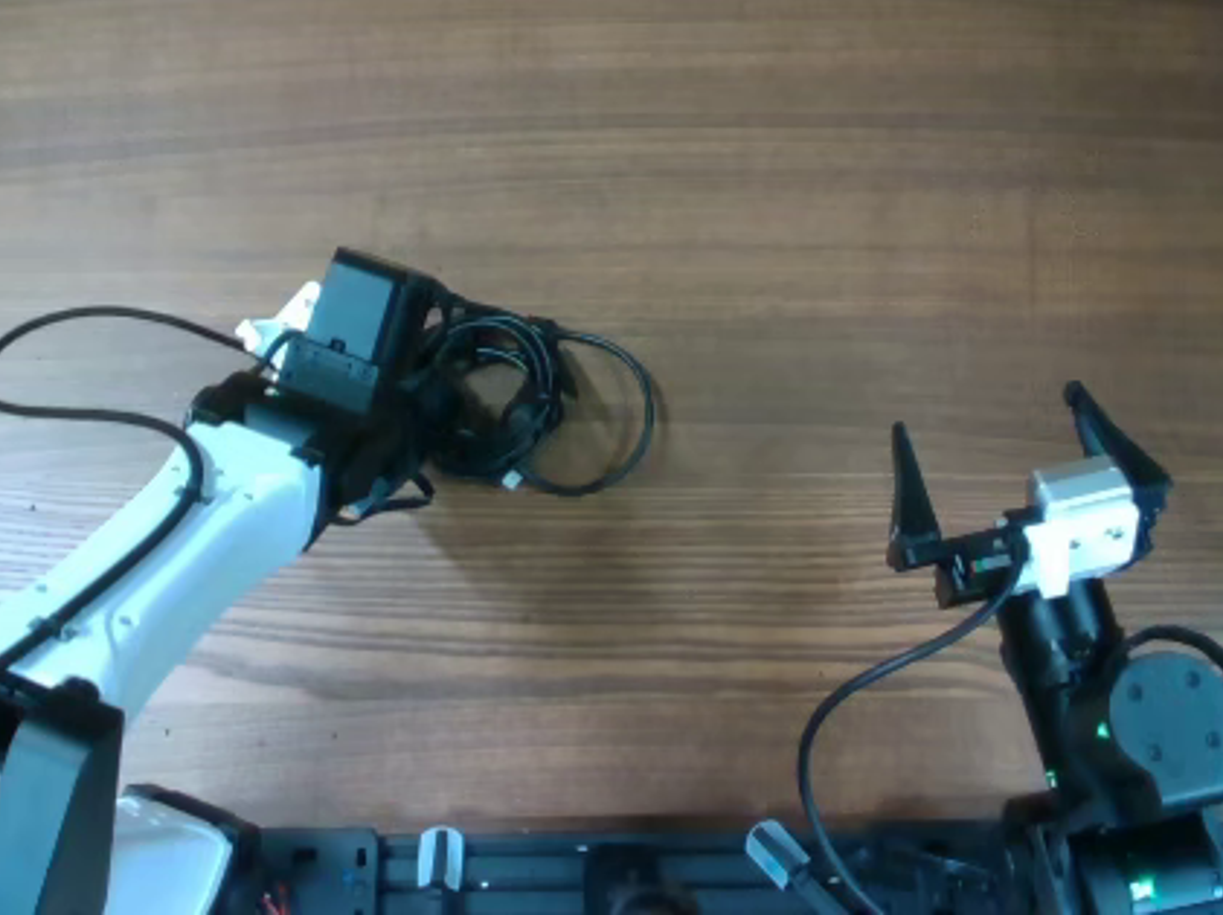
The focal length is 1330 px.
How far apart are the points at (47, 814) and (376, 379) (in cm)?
29.2
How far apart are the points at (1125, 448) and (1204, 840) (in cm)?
19.5
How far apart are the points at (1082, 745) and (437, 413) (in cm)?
39.1
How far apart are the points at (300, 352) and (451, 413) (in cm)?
13.8
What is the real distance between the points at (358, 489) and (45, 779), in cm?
24.4
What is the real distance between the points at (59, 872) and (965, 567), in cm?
45.3
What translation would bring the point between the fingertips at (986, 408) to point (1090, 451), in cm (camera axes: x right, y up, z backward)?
5.6, -2.4, 0.5
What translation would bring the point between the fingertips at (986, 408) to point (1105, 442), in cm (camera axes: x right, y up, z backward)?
5.2, -1.8, 3.4
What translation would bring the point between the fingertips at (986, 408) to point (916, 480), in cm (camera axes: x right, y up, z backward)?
-4.6, -3.9, 2.8
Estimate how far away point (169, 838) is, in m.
0.620
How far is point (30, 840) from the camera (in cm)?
42.2
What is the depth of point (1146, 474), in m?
0.683
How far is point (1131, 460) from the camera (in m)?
0.690
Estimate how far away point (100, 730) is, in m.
0.428
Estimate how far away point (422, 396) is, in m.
0.791
